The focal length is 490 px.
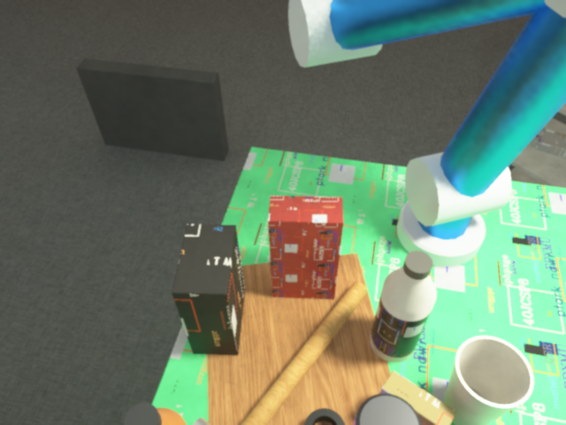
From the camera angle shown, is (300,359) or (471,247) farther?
(471,247)

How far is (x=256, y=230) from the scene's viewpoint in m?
0.810

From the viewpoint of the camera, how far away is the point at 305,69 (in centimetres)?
258.9

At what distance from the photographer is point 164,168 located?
210.5 cm

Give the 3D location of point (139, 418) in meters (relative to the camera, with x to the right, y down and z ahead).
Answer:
(-0.125, 0.179, 0.422)

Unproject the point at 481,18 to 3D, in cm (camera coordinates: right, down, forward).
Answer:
(19.4, -19.0, 48.1)

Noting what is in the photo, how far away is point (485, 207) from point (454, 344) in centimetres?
19.4

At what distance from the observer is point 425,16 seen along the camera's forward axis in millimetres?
519

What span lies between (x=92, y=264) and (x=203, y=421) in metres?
1.335

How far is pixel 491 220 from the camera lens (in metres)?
0.818

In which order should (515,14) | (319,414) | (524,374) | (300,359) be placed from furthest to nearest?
(300,359), (319,414), (524,374), (515,14)

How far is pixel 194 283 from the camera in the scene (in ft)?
1.826

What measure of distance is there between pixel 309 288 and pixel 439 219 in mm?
204

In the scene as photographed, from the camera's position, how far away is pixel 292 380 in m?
0.617

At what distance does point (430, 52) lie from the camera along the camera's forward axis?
2.673 metres

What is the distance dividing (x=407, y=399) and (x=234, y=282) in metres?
0.243

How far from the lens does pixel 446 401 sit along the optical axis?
0.602m

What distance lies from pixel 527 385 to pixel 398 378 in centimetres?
13.5

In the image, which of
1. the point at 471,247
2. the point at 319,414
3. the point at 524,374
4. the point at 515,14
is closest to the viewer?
the point at 515,14

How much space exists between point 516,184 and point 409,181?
0.870 ft

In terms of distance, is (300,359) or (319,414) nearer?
(319,414)

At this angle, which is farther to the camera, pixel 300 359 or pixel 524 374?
pixel 300 359

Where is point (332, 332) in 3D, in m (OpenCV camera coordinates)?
(0.068, 0.162, 0.663)
